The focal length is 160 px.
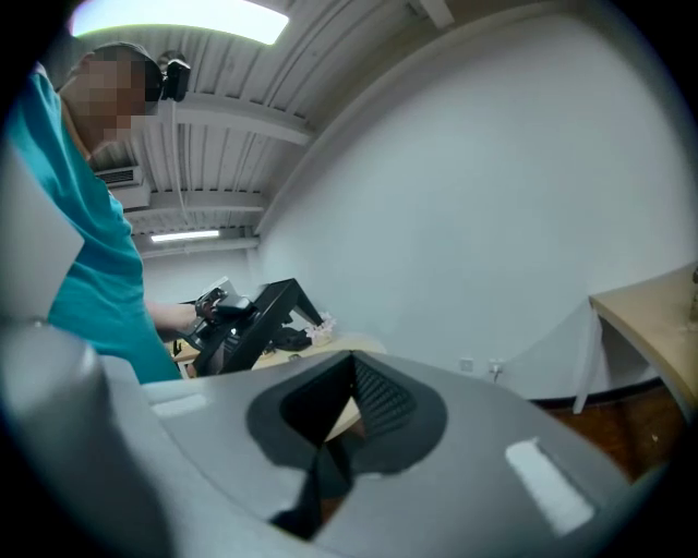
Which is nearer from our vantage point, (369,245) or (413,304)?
(413,304)

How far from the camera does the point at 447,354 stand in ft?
3.14

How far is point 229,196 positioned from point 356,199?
87.52 inches

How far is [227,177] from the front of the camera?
1.83 m

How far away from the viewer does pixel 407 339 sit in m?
1.17

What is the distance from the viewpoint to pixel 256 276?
3.58 m

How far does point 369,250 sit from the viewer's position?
130.3 cm

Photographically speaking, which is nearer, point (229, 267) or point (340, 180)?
point (340, 180)

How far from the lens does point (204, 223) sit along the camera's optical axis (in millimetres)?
2767

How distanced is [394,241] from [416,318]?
571mm

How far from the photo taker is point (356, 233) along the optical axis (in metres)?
1.37

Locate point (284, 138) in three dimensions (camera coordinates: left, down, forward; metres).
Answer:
(0.656, -1.337, 1.281)

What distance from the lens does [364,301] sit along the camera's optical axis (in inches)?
55.90

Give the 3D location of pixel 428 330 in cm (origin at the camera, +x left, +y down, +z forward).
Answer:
(-53.1, 38.4, 105.0)

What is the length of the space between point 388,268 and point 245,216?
11.260 ft

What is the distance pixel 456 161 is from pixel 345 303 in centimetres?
143.1

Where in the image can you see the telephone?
[256,322]

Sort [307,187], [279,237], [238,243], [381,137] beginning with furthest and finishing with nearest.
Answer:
1. [238,243]
2. [279,237]
3. [307,187]
4. [381,137]
